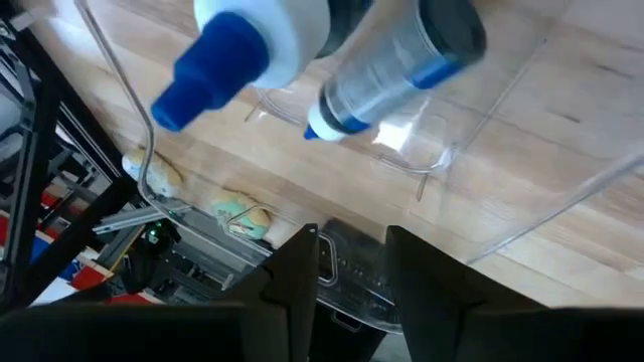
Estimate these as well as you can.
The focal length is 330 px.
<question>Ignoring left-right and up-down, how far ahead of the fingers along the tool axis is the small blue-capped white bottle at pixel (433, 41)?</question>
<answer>0.033 m.</answer>
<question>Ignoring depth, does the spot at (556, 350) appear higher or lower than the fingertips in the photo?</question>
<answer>Lower.</answer>
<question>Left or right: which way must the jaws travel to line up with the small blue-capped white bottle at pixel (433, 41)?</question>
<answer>Right.</answer>
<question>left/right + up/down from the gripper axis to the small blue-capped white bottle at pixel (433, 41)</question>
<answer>Right 0.029 m and up 0.062 m.</answer>
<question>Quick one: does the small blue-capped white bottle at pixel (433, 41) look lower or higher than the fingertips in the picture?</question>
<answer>Higher.</answer>
